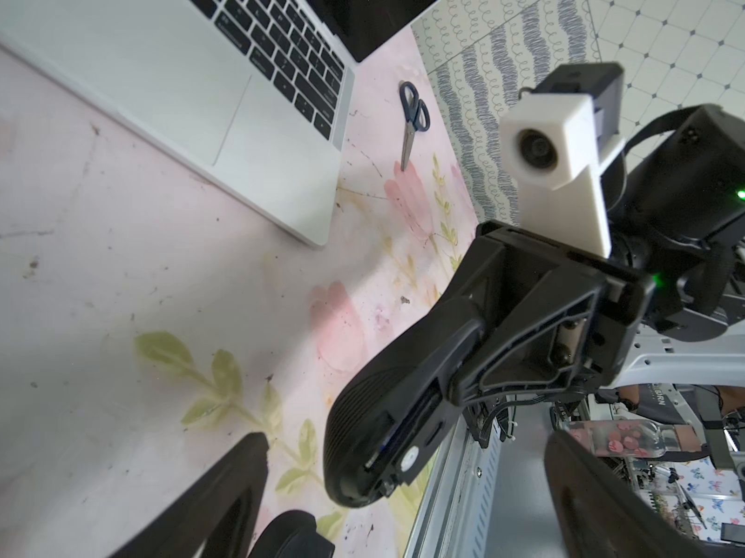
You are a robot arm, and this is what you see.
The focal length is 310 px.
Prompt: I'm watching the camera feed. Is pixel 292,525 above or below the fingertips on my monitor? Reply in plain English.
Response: In the image, pixel 292,525 is below the fingertips.

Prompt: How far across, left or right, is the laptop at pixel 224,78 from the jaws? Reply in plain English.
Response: Relative to the jaws, the side-to-side position of the laptop at pixel 224,78 is 4.4in to the left.

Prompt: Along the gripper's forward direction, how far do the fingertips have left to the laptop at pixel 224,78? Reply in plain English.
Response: To be level with the laptop at pixel 224,78, the gripper must still advance 6.4in.

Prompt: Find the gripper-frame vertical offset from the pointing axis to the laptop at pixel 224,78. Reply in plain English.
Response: The up/down move of the end effector in its own frame that lines it up with the laptop at pixel 224,78 is 4.0in up.

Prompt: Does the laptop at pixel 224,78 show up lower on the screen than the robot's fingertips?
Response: No.

